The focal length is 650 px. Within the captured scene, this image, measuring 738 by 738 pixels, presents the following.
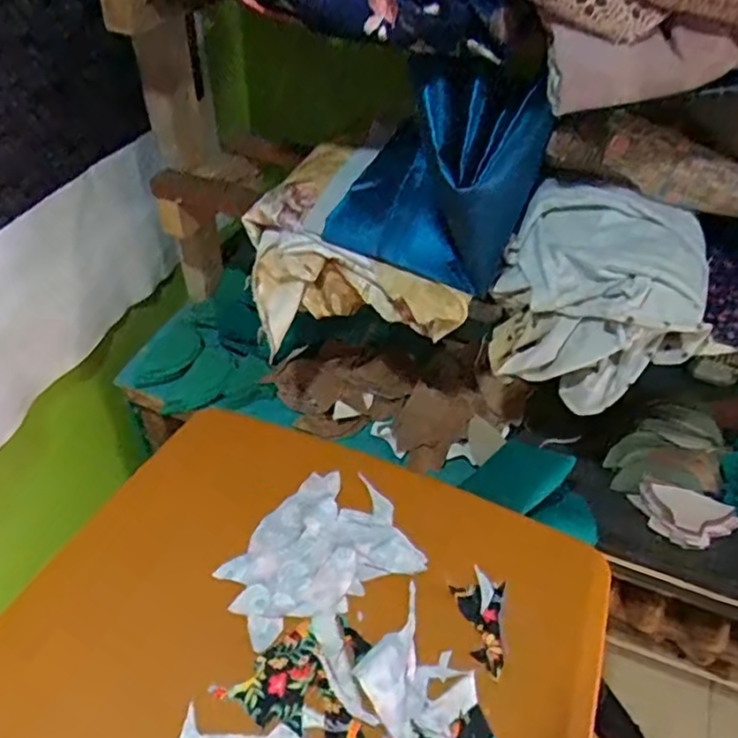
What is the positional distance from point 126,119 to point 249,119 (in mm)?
278

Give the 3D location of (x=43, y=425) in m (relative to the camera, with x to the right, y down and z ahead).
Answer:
(-0.471, 0.081, 0.947)

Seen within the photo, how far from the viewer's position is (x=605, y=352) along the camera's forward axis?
0.603 metres

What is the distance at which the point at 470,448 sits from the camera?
813mm

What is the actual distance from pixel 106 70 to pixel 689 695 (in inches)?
53.51

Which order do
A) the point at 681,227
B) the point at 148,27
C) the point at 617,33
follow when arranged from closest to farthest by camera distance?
the point at 617,33, the point at 681,227, the point at 148,27

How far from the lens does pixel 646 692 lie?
1204mm

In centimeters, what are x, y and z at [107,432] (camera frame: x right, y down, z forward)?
(-41.0, 9.9, 102.3)

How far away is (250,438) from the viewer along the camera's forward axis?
727mm

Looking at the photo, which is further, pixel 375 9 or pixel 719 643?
pixel 719 643

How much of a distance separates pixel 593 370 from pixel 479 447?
0.710 feet

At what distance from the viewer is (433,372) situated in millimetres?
902

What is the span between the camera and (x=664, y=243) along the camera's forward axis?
0.579 m

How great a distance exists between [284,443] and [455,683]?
12.04 inches

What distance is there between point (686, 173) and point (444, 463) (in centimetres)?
42.1

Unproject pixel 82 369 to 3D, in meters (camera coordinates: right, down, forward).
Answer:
(-0.424, 0.001, 0.968)

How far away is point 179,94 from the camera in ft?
2.642

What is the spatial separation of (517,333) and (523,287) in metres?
0.048

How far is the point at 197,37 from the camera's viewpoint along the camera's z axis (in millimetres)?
945

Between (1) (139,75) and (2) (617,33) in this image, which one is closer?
(2) (617,33)

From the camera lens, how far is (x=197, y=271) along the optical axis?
97.1cm

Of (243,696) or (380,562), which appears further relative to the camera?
(380,562)

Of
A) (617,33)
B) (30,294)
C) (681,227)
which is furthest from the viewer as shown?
(30,294)
